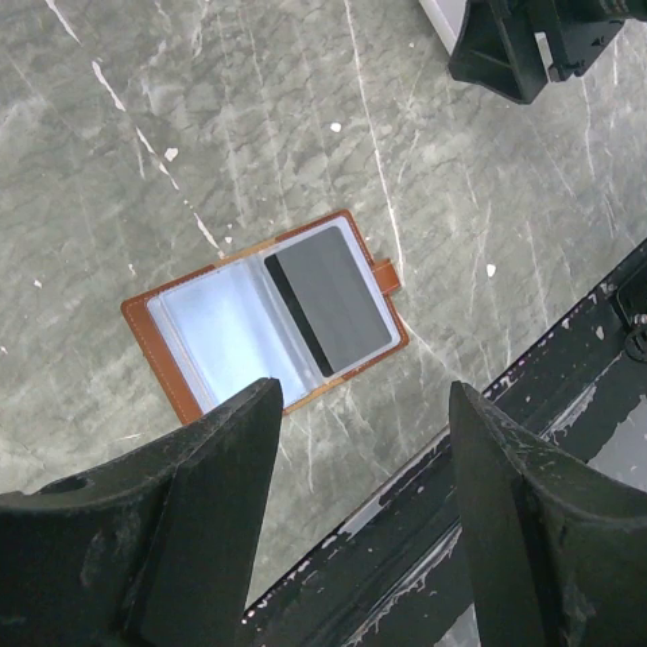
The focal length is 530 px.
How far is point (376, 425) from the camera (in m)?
0.368
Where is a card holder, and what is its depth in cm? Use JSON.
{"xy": [295, 309], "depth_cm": 33.4}
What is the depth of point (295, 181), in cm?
35.0
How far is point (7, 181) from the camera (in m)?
0.278
